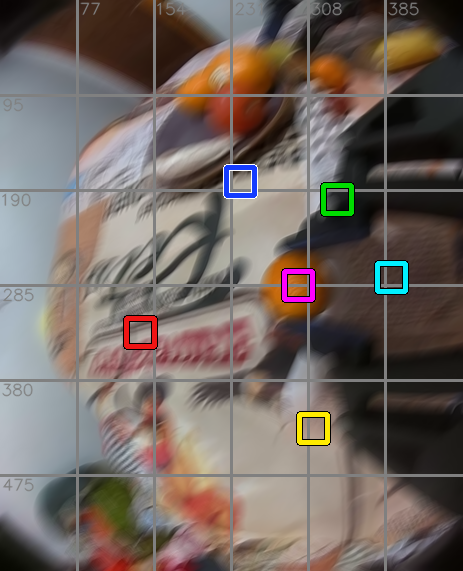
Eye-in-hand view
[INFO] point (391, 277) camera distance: 100 mm
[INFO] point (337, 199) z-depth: 70 mm
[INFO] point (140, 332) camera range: 231 mm
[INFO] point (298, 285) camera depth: 103 mm
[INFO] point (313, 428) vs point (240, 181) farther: point (240, 181)
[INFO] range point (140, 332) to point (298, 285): 194 mm
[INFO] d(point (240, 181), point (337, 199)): 108 mm
